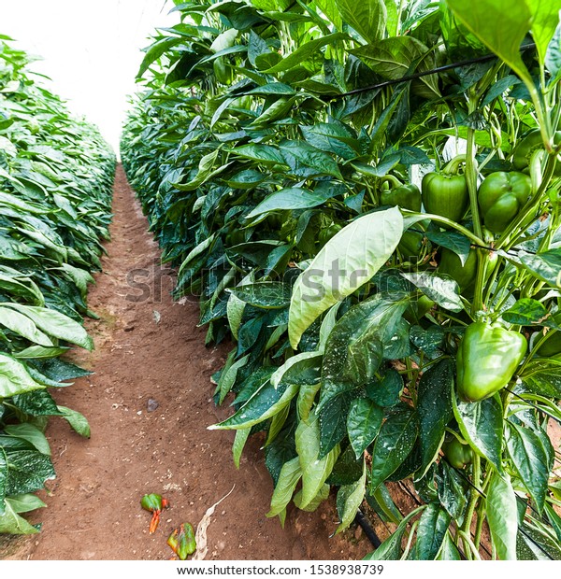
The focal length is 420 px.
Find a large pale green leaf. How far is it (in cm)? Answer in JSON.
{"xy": [342, 267], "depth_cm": 43.8}
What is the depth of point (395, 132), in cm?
60.9
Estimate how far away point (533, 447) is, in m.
0.571
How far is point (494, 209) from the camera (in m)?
0.471
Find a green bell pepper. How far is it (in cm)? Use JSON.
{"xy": [487, 360], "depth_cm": 45.8}
